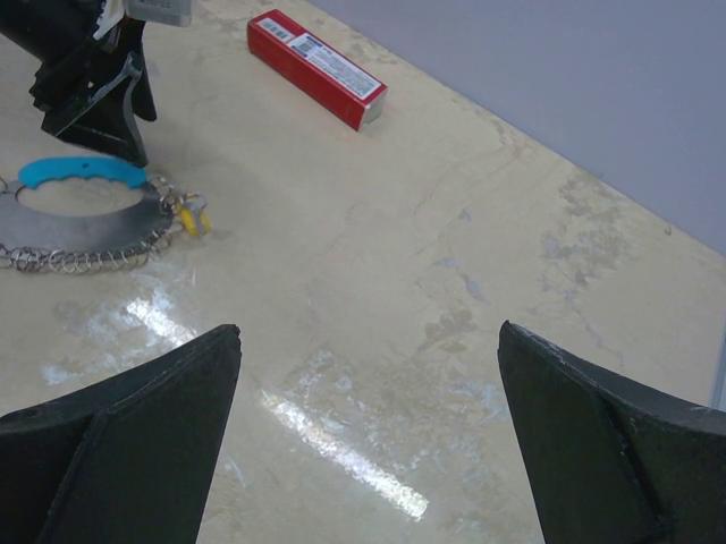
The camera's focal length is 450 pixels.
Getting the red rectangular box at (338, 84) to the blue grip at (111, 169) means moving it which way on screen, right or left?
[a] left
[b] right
[a] left
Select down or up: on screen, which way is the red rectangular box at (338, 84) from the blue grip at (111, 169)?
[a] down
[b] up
[b] up
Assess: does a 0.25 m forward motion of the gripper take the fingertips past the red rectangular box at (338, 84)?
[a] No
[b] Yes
[a] No
